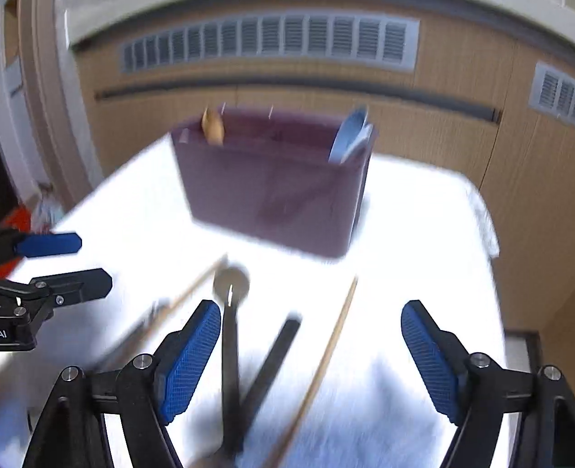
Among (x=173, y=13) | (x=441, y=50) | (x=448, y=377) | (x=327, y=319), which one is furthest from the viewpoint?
(x=173, y=13)

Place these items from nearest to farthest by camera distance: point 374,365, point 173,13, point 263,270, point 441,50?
1. point 374,365
2. point 263,270
3. point 441,50
4. point 173,13

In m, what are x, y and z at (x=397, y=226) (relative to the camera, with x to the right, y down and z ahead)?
(0.119, -0.008, 0.290)

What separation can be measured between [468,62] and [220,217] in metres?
0.39

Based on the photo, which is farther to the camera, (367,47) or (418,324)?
(367,47)

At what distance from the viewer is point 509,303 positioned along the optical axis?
1.693 ft

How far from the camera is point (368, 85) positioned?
36.6 centimetres

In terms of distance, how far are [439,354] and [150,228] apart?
1.011ft

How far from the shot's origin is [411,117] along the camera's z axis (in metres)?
0.37

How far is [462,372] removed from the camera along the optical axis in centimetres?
6.2

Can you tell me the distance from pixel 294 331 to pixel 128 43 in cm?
62.8

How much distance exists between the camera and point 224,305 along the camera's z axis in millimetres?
221

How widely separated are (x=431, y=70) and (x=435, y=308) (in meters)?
0.33

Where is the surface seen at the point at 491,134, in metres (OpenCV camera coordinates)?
(0.314, -0.154, 0.330)

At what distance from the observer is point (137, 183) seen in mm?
378

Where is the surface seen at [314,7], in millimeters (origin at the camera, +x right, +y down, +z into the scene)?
(31, -328, 309)

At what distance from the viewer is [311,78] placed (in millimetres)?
388

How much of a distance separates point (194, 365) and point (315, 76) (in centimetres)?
41.8

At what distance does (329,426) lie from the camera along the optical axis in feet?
0.48

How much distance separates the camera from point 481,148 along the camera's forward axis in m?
0.35

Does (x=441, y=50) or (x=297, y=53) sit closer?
(x=441, y=50)

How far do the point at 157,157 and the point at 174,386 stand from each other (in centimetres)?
45.4

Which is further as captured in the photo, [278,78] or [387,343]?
[278,78]
